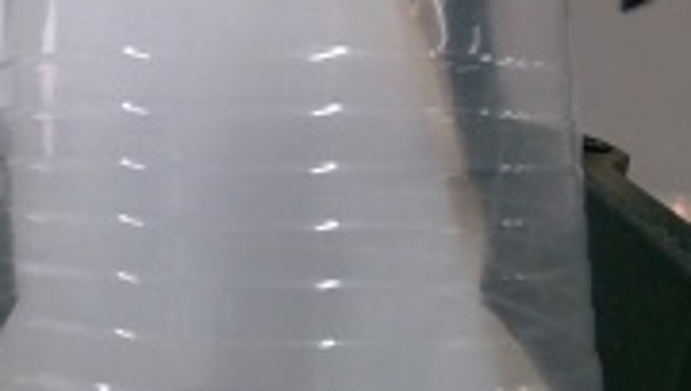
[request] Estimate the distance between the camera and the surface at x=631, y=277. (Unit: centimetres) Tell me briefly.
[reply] 8.8cm from the camera.
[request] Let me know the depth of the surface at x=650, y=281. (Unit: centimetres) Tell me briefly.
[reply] Close to 8.7cm.
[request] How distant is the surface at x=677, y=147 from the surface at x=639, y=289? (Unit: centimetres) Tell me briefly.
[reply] About 144.1cm.
